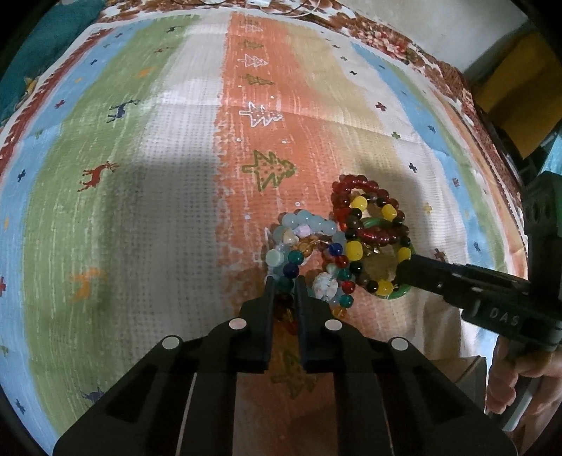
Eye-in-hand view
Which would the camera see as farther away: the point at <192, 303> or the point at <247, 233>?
The point at <247, 233> is more distant.
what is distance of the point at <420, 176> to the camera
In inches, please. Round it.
I'd say 9 inches.
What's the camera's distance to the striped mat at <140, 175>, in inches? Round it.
5 inches, roughly.
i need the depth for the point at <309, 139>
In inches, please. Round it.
Looks like 8 inches.
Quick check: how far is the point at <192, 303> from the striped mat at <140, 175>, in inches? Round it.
Looks like 4 inches.
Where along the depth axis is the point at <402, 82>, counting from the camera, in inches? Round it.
The depth is 15 inches.
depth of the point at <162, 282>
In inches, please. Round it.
Somewhere near 4 inches.
